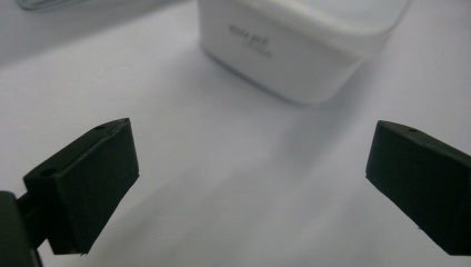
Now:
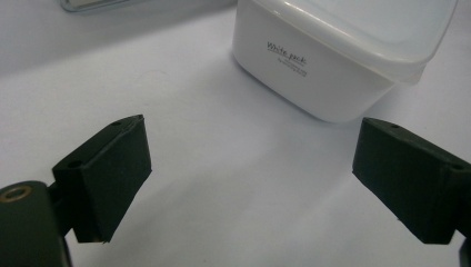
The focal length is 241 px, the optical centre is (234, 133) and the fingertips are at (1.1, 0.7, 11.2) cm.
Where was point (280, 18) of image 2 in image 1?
out of view
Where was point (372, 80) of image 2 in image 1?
[340, 55]
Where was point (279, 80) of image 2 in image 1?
[247, 66]
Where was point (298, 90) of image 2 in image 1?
[267, 74]
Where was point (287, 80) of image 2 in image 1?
[254, 65]
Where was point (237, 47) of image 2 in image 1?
[202, 35]
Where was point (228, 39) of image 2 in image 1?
[193, 29]
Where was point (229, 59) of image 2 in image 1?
[198, 49]
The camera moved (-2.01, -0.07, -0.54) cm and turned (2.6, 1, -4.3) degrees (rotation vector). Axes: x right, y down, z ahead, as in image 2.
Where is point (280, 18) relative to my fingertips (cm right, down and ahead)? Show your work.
In image 1: out of view, so can't triangulate
Depth: about 12.3 cm
Right of the camera = (x - centre x) * depth / focal length = (280 - 234) * 12.3 / 241 = 2.3 cm
Down from the camera = (y - centre y) * depth / focal length = (18 - 133) * 12.3 / 241 = -5.9 cm
From the fingertips = (right, down, depth) - fingertips = (2.3, -5.9, 12.3) - (1.1, 0.7, 11.2) = (1.2, -6.6, 1.1) cm
Would the fingertips close on that exact spot? no
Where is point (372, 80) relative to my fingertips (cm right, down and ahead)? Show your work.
In image 1: (340, 55)
Lens distortion: small
With the camera's turn undone = (340, 55) rotated by (-2.6, -1, 4.3) degrees = (339, 75)
Parallax in x = 339 - 372 = -33 px
Pixels from centre = 339 - 234 = 105 px
Depth = (focal length * move right - pixels from centre * move ahead) / parallax = (241 * (-2.01) - 105 * (-0.54)) / (-33) = (-484.41 - (-56.7)) / (-33) = -427.71 / (-33) = 13.0 cm
Right of the camera = (x - centre x) * depth / focal length = (372 - 234) * 13.0 / 241 = 7.4 cm
Down from the camera = (y - centre y) * depth / focal length = (80 - 133) * 13.0 / 241 = -2.9 cm
From the fingertips = (right, down, depth) - fingertips = (7.4, -2.9, 13.0) - (1.1, 0.7, 11.2) = (6.3, -3.6, 1.8) cm
Would the fingertips close on that exact spot? no
